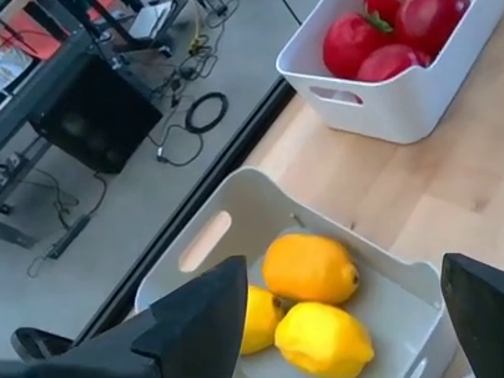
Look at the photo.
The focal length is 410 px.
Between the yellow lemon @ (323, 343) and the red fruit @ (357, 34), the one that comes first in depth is the yellow lemon.
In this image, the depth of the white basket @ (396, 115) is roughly 13 inches.
